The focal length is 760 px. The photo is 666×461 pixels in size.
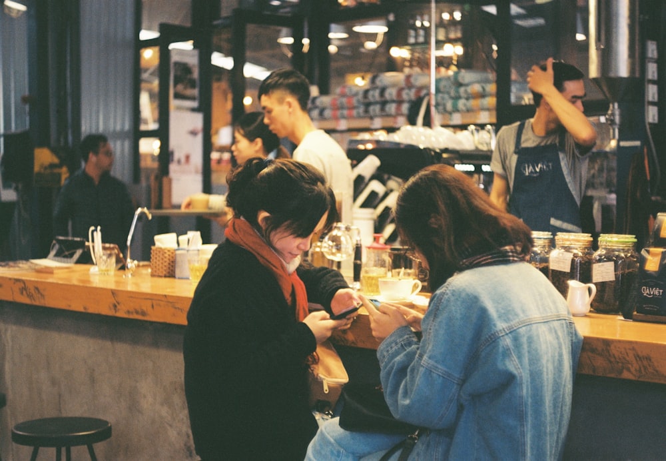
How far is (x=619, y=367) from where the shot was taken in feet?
6.22

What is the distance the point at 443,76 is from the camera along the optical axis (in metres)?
5.36

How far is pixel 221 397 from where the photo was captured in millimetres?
2113

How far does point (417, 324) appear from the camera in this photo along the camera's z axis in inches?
79.3

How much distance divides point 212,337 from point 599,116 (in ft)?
11.4

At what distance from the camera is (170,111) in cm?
680

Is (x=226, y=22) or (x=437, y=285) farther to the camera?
(x=226, y=22)

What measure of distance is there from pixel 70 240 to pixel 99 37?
4182 millimetres

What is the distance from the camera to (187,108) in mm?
6965

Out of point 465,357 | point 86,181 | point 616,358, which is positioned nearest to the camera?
point 465,357

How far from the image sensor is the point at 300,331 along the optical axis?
211 centimetres

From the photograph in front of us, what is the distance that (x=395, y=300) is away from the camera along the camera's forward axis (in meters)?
2.51

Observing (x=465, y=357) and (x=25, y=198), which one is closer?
(x=465, y=357)

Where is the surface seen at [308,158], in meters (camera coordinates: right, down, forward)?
(-0.12, -0.36, 3.78)

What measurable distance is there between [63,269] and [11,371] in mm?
545

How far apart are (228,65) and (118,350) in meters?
4.93

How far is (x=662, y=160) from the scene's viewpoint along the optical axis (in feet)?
15.0

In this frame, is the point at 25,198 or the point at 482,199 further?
the point at 25,198

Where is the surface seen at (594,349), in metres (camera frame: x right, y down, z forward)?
(0.66, 0.30, 1.93)

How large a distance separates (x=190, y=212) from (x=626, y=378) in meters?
3.64

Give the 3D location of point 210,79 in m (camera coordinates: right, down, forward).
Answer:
(-1.12, -1.37, 6.89)

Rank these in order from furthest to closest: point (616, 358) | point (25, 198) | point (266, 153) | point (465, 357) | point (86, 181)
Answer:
1. point (25, 198)
2. point (86, 181)
3. point (266, 153)
4. point (616, 358)
5. point (465, 357)

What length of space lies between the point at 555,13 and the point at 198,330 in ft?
15.1
